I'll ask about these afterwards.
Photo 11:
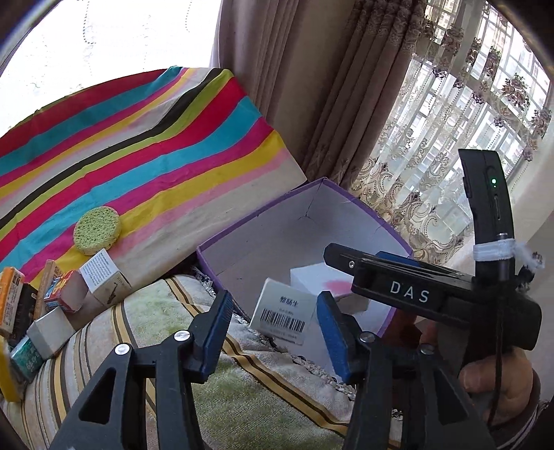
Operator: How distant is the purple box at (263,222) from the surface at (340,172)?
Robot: Around 754 millimeters, point to point.
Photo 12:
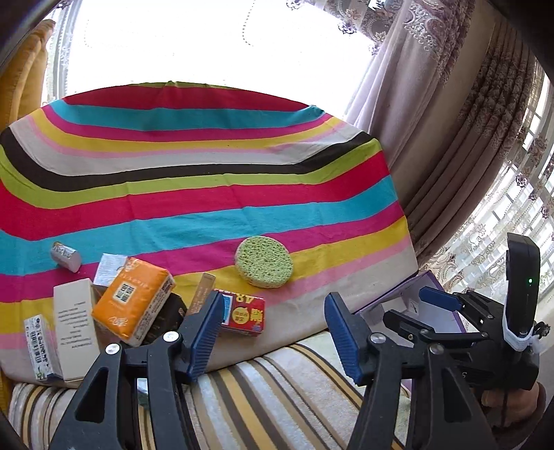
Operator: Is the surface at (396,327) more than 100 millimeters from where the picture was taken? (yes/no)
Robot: Yes.
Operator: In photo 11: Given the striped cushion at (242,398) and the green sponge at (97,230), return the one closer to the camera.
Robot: The striped cushion is in front.
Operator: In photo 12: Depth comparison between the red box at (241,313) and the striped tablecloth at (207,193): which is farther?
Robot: That would be the striped tablecloth.
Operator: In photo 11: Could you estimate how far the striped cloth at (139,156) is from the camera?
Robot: Roughly 339 millimeters from the viewpoint.
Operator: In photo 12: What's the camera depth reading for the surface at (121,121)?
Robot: It's 368 millimeters away.
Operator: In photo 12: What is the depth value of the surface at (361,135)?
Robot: 486 millimeters, roughly.
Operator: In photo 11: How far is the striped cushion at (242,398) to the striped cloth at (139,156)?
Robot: They're about 432 millimeters apart.
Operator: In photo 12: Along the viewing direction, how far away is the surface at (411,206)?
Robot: Its depth is about 918 millimeters.
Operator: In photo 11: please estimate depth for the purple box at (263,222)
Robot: Roughly 341 millimeters from the viewpoint.
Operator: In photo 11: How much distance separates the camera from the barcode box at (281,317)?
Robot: 114 millimeters.
